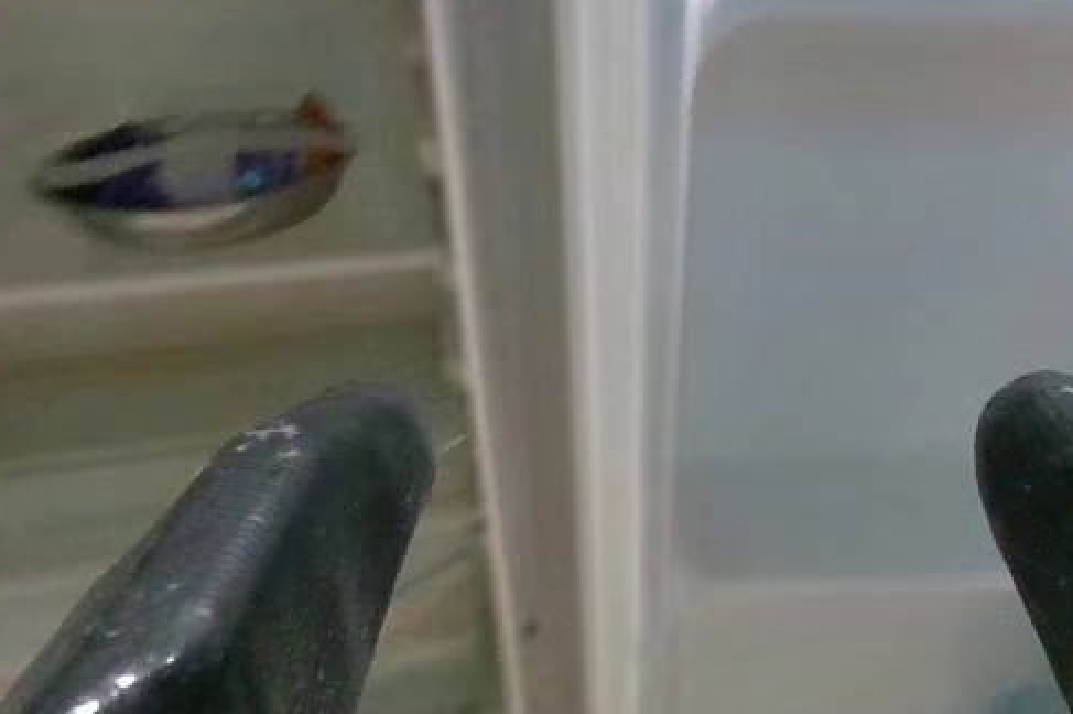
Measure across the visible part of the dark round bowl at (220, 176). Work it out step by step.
Physical span ≈ 15.4 cm
Edges: (49, 202), (354, 156)
Span in the image = sqrt((354 - 49)^2 + (202 - 156)^2) = 308 px
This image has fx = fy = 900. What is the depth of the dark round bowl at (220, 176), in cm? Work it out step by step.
Depth = focal length * physical span / span in the image = 900 * 15.4 / 308 = 45.0 cm
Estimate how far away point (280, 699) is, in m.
0.066
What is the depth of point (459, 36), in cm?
29.1
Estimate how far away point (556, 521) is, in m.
0.424
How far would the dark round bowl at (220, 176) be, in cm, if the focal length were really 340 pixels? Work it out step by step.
Depth = focal length * physical span / span in the image = 340 * 15.4 / 308 = 17.0 cm
